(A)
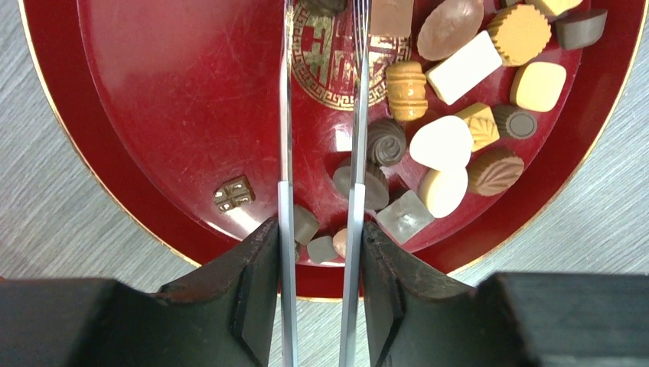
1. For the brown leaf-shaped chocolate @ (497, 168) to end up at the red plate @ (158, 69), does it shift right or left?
left
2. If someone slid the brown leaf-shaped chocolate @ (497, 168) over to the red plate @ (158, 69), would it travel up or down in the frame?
up
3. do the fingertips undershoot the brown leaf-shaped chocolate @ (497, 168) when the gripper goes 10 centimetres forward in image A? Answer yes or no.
no
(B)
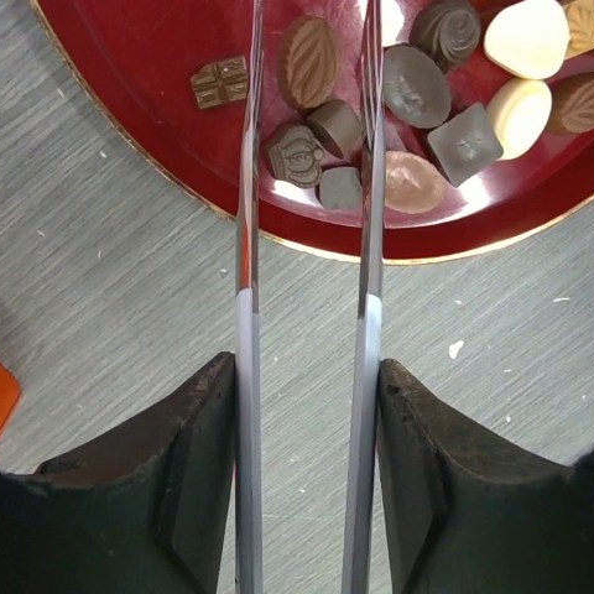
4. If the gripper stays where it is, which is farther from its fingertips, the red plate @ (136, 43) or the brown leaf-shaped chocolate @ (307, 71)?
red plate
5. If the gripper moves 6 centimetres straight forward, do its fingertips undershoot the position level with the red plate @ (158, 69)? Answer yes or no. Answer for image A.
yes
